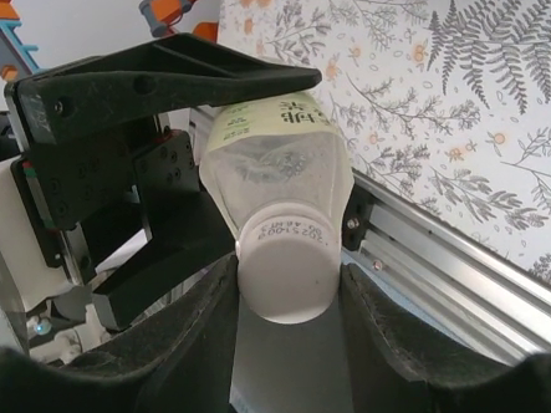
Set the gripper width for the white cap at pixel column 290, row 259: how wide is it?
A) 15 mm
B) 28 mm
=> B
the depth at the counter at pixel column 540, row 95?
A) 157 mm
B) 357 mm
C) 539 mm
D) 237 mm
=> B
Next, the distance between the pale-label bottle at pixel column 268, row 139 and the counter at pixel column 540, row 95.
A) 269 mm
B) 509 mm
=> A
